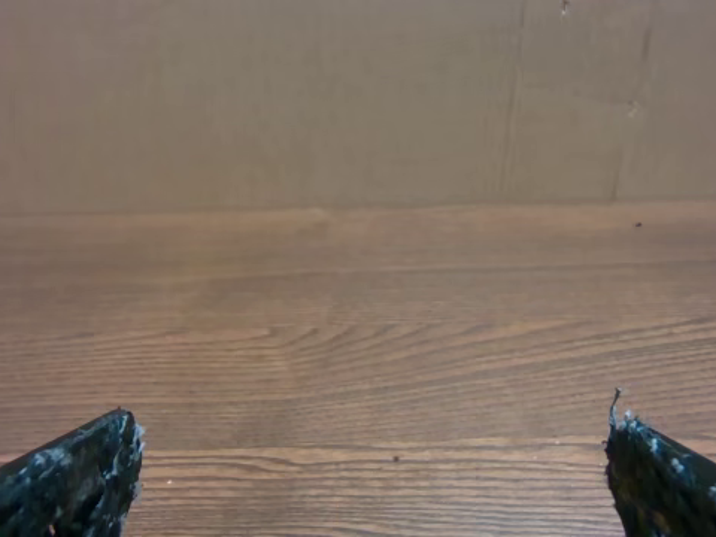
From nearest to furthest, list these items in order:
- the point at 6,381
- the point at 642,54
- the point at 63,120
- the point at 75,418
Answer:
1. the point at 75,418
2. the point at 6,381
3. the point at 642,54
4. the point at 63,120

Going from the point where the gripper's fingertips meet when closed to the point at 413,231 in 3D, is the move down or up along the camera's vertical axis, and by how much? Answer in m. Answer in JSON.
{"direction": "up", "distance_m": 0.075}

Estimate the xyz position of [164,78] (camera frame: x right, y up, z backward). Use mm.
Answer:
(-218, 216, -559)

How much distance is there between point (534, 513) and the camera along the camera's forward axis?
252mm

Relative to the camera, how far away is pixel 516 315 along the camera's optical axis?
0.404m

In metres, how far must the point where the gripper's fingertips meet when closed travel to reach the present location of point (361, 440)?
0.218

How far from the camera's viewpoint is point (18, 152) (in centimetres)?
60.7

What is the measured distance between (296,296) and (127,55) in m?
0.345

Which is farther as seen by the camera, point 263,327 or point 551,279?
point 551,279

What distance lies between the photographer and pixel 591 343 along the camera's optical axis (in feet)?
1.202

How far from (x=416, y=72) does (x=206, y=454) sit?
17.53 inches

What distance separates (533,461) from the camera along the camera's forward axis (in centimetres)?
28.0

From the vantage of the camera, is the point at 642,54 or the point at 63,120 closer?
the point at 642,54

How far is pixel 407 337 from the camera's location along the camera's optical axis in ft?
1.266

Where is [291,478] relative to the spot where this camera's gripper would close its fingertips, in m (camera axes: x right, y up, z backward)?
(-0.042, -0.087, -0.186)

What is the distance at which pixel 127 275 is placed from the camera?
1.625ft

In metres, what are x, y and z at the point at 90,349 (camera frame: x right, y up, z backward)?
(-0.213, -0.065, -0.395)

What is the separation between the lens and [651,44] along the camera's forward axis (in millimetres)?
522

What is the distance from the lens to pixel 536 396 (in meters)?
0.324

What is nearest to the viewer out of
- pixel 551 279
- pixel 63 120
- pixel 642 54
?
pixel 551 279

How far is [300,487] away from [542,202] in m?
0.473

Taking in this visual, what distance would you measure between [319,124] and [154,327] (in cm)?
30.1

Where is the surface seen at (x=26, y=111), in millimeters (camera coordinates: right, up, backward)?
(-387, 184, -582)

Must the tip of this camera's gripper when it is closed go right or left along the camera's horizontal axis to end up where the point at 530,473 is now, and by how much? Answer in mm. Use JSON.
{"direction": "right", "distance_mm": 96}

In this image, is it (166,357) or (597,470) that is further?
(166,357)

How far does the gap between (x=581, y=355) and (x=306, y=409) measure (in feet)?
0.675

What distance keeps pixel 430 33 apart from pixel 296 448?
0.448 m
